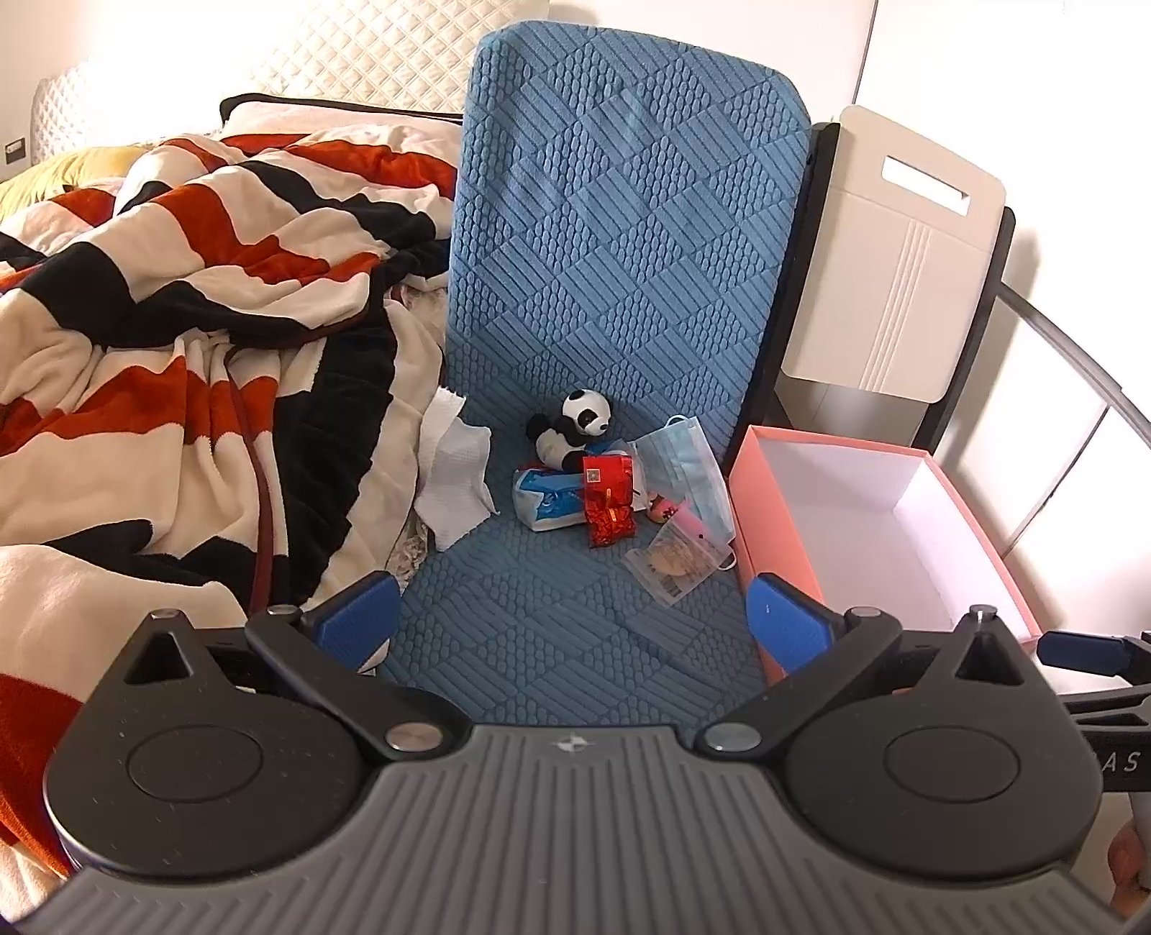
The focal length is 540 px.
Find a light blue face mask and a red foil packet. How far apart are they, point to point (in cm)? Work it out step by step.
Light blue face mask: at (681, 469), depth ≈ 68.6 cm
Red foil packet: at (605, 472), depth ≈ 60.4 cm
Gap in the image plane ≈ 10.2 cm
Depth gap = 68.6 - 60.4 = 8.2 cm
Distance = √(gap in the image plane² + depth gap²) = √(10.2² + 8.2²) = 13.1 cm
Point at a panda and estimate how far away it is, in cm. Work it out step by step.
Position in the image: (585, 413)
Edges: (544, 463), (589, 390)
Span in pixels = √((589 - 544)² + (463 - 390)²) = 86 px
Physical span ≈ 10.2 cm
Distance = focal length × physical span / span in pixels = 540 × 10.2 / 86 = 64.0 cm
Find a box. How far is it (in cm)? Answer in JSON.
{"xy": [853, 521], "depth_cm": 69.0}
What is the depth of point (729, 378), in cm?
62.2
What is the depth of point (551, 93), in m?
0.45
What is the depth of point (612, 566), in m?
0.58
